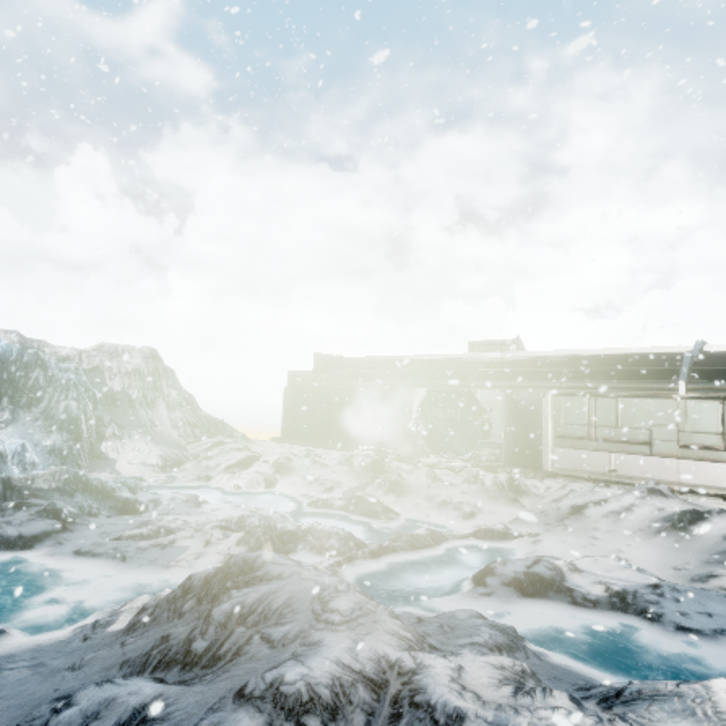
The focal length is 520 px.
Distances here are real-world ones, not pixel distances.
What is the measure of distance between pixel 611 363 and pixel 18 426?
22692 mm

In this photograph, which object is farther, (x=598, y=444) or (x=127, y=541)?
(x=598, y=444)

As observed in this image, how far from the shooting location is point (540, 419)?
18.8 m

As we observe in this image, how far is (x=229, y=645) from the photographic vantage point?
13.7 ft

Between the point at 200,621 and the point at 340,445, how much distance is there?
19.6m

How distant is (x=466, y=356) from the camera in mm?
24264

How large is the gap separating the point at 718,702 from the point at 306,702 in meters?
2.61

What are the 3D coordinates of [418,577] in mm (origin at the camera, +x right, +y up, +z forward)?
(1087, -4346, 10757)

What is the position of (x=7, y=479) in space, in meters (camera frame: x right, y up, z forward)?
(-8.67, -2.86, 12.30)

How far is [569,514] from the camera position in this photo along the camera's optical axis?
44.3ft

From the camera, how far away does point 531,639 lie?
7.97 metres

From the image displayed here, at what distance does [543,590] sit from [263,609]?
636 cm

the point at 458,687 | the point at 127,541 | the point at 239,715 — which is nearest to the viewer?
the point at 239,715

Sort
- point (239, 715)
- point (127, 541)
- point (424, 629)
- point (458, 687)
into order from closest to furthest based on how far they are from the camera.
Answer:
point (239, 715) < point (458, 687) < point (424, 629) < point (127, 541)

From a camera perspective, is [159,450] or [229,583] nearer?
[229,583]

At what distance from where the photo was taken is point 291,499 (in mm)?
17189

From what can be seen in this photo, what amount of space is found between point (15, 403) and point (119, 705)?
21.6 m

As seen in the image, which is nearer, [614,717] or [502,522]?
[614,717]

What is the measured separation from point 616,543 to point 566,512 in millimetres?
1572

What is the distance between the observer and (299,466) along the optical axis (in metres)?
19.5

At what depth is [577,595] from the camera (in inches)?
358

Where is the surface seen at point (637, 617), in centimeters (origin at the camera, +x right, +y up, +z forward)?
(429, -402, 858)

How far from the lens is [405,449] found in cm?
2200
